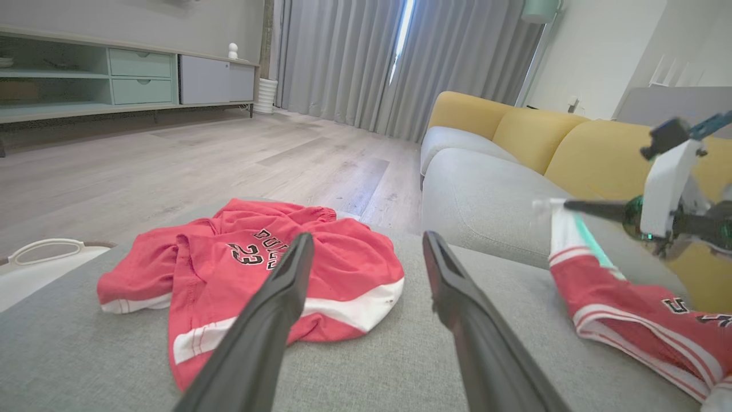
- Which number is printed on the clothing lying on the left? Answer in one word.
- 23
- For this image, is the camera closer to the spot at pixel (457, 38) or not, when compared with the spot at pixel (398, 268)?
- No
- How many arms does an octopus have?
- An octopus has eight arms.
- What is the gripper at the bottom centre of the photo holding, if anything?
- Nothing, it's open
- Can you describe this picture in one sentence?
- A living room with a grey and yellow sofa, red and white clothing lying on grey upholstery, a robot gripper in front and another robotic arm at the right.
- Depth estimate for the spot at pixel (363, 166), please. (Unit: metres) Round it.
- It's roughly 2.1 m from the lens.
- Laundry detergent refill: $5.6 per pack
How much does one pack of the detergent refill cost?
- One pack of the detergent refill costs $5.6.
